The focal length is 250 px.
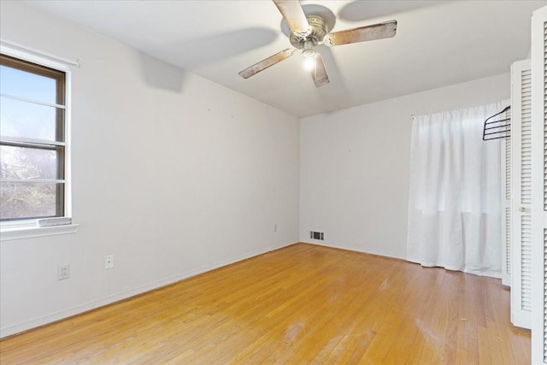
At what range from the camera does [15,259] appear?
1863 mm

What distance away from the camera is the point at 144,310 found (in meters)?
2.22

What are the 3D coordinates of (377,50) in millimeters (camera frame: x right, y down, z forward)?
(1042, -1329, 2518)

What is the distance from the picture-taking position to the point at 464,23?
214cm

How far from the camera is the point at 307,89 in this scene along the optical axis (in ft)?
11.6

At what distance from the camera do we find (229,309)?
7.39 feet

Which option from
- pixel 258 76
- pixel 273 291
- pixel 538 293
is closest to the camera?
pixel 538 293

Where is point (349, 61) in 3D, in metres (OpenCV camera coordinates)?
(0.84, -1.32, 2.75)

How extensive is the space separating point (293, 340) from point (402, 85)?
3322mm

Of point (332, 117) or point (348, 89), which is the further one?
point (332, 117)

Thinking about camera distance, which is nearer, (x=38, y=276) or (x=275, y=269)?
(x=38, y=276)

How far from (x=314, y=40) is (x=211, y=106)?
171 centimetres

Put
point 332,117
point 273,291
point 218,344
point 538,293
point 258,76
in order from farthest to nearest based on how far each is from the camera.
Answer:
point 332,117, point 258,76, point 273,291, point 218,344, point 538,293

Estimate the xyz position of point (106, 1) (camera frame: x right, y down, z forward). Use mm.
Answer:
(-1254, -1360, 1884)

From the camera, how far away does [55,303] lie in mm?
2029

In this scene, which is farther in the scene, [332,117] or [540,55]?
[332,117]

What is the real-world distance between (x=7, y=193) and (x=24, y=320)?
3.16ft

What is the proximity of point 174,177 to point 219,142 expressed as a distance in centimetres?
82

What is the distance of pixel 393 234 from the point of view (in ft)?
12.7

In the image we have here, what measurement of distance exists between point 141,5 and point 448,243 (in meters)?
4.19

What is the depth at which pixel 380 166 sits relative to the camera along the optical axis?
4016 millimetres

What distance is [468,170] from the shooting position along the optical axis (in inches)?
128

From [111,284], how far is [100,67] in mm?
2013
